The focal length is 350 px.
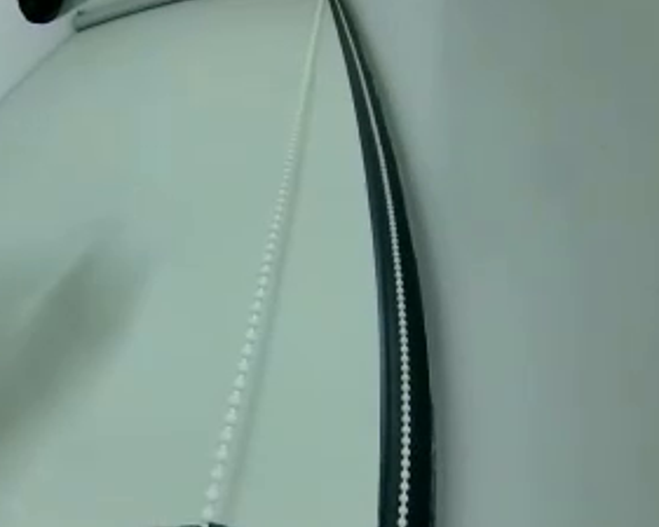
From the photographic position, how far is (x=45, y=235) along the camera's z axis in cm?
27.2

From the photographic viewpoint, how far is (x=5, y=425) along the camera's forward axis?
154 mm

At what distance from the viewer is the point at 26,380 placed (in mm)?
177

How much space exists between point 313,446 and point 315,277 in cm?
11.5

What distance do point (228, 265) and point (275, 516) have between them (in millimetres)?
172

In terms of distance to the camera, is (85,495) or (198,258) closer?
(85,495)

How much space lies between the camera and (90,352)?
19.8 cm

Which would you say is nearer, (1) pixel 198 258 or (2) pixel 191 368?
(2) pixel 191 368

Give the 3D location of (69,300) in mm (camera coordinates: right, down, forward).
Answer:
(-198, 20, 225)

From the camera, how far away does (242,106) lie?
1.341 ft

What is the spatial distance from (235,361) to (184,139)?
27.3 centimetres

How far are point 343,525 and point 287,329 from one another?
0.395 feet

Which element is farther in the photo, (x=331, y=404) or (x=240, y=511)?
(x=331, y=404)

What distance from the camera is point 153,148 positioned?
35.9cm

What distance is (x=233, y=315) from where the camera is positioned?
0.742 feet

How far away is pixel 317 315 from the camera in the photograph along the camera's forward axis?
0.760ft

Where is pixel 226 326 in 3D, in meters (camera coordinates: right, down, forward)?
(-0.065, 0.039, 0.220)
